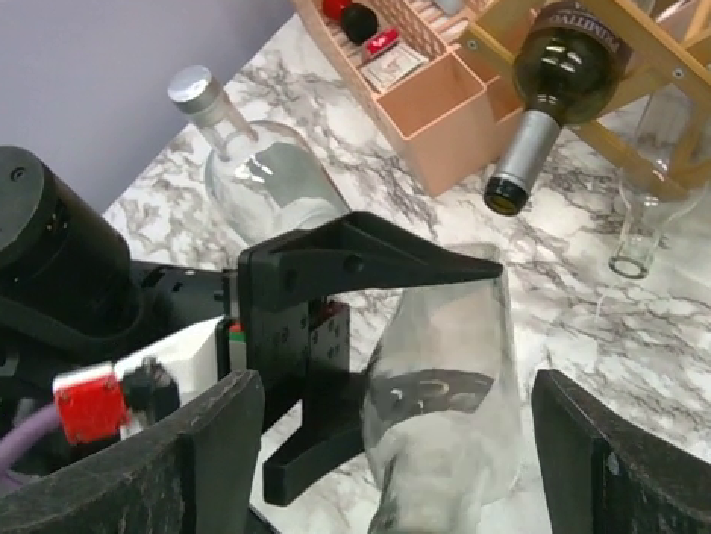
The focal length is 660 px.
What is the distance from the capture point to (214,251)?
70.1cm

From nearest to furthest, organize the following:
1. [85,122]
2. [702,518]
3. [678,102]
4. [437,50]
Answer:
[702,518] < [678,102] < [437,50] < [85,122]

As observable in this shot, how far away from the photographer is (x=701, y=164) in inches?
19.19

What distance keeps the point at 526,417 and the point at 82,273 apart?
0.345 metres

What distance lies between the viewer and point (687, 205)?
1.718 feet

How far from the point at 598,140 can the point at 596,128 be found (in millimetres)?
12

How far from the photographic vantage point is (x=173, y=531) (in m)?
0.096

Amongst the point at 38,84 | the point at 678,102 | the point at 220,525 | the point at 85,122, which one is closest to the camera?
the point at 220,525

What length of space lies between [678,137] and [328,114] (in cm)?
37.9

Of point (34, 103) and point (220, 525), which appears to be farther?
point (34, 103)

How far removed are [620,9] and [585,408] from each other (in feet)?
1.194

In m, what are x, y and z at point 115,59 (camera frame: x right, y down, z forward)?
(-0.262, -0.228, 0.768)

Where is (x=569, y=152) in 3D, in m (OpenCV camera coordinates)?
(0.201, -0.107, 0.604)

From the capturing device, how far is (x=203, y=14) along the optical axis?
0.814m

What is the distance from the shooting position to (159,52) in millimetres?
798

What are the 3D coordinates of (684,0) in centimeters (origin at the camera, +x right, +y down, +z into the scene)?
(25.5, -20.7, 49.4)

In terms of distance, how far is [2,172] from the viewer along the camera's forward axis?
0.267 meters

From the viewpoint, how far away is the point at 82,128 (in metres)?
0.777

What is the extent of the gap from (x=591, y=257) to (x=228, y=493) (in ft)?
1.577

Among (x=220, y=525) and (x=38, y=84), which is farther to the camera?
(x=38, y=84)

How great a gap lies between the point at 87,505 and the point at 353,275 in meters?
0.202

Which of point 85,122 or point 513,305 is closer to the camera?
point 513,305

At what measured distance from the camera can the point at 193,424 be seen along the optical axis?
0.110 meters
